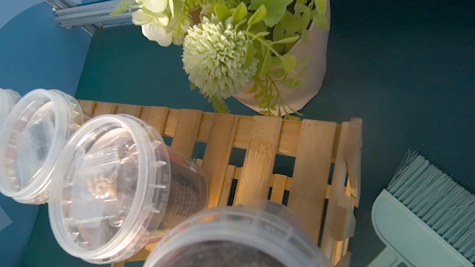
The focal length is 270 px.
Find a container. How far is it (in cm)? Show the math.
Position in the image: (127, 188)
Edges: (52, 229), (170, 148)
Apparent size = sqrt((170 - 52)^2 + (229 - 148)^2) = 143 px
True size ≈ 7.1 cm
Depth = focal length * true size / apparent size = 270 * 7.1 / 143 = 13.4 cm
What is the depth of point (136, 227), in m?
0.120
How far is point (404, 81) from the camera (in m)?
0.400
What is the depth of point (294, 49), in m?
0.268
